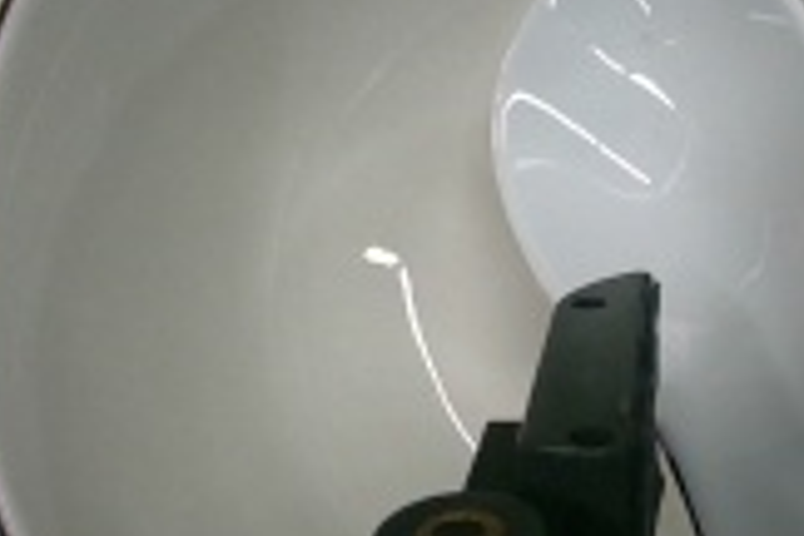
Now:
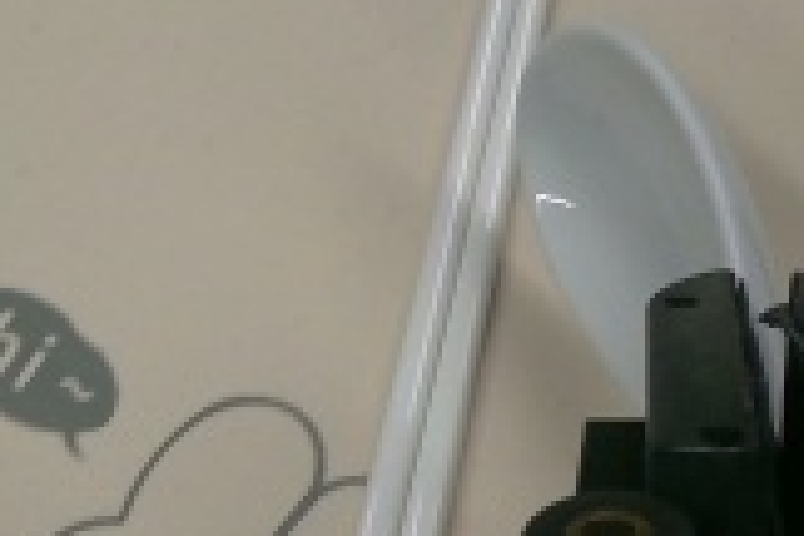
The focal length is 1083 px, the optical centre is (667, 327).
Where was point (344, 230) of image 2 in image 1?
out of view
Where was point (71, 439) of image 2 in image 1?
out of view
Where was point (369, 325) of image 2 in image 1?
out of view
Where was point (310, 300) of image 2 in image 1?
out of view
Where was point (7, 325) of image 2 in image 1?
out of view
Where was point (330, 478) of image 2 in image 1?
out of view
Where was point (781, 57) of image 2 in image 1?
out of view
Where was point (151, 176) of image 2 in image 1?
out of view
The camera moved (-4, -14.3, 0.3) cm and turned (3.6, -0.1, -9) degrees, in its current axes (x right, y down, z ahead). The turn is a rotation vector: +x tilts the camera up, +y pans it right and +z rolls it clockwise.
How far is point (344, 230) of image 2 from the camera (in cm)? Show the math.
In image 1: out of view, so can't triangulate
Estimated depth ~ 18.6 cm
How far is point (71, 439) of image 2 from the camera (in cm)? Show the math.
In image 1: out of view, so can't triangulate
Estimated depth ~ 17.6 cm
